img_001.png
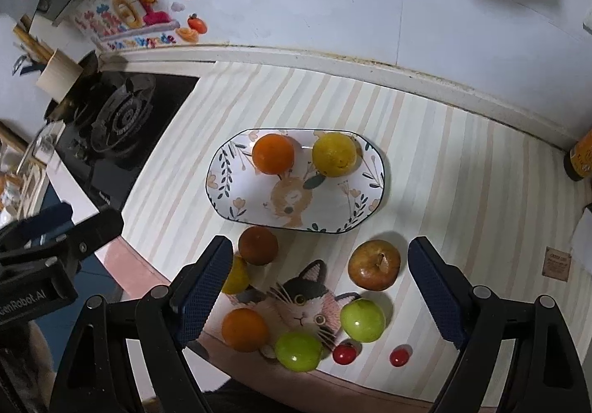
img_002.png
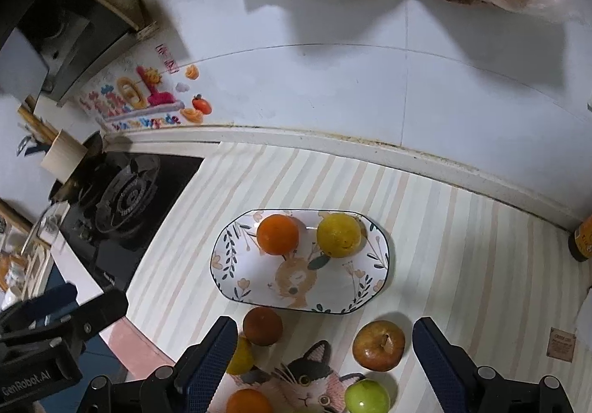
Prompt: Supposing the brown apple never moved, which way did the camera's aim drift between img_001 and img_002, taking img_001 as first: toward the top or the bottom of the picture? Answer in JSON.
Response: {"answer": "the top"}

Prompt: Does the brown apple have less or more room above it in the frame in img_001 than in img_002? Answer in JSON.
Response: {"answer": "less"}

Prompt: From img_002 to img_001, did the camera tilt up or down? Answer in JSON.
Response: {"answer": "down"}

